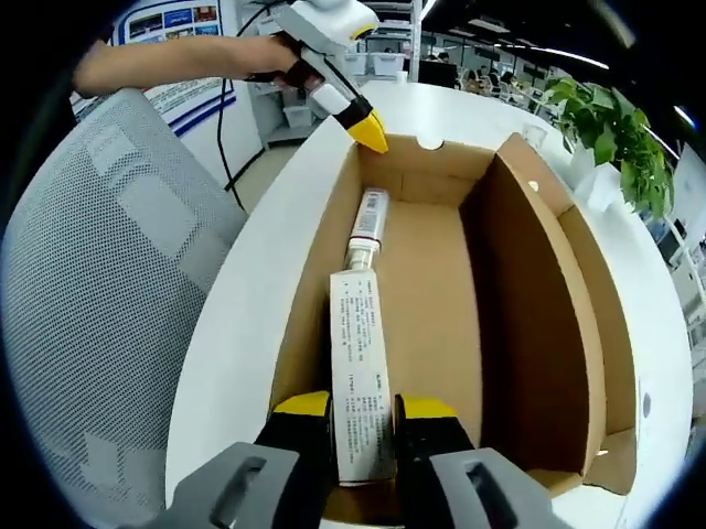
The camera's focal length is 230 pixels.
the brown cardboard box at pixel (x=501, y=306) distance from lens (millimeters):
176
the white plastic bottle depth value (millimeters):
198
